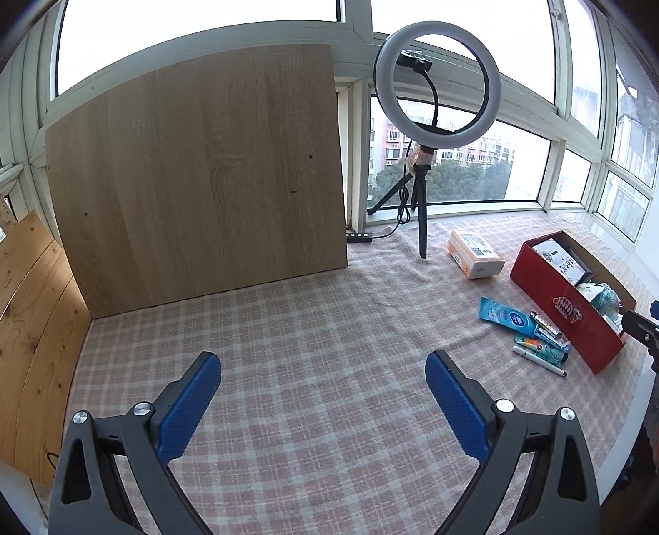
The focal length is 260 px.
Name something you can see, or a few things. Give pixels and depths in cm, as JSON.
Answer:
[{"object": "wooden board", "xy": [203, 171], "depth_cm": 34.3}]

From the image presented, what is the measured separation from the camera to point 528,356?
0.977 feet

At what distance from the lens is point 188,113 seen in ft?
0.97

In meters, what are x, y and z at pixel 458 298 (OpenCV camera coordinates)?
(0.231, 0.053, 0.415)

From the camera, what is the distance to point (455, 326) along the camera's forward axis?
36.5cm

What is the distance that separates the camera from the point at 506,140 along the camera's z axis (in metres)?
0.62

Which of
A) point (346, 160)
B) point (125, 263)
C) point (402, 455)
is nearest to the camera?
point (402, 455)

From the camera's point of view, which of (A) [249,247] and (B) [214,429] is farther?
(A) [249,247]

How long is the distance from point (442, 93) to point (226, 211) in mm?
512

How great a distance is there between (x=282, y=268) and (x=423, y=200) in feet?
1.00

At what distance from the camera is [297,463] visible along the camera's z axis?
0.710 feet

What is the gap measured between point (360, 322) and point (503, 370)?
0.24 m

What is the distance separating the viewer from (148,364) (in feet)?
0.99

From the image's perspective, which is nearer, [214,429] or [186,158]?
[214,429]

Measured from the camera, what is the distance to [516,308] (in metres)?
0.39

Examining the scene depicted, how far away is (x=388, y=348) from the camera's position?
34.1 centimetres

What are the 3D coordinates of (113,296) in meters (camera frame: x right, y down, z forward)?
(-0.417, 0.051, 0.363)

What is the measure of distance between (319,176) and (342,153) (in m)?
0.14
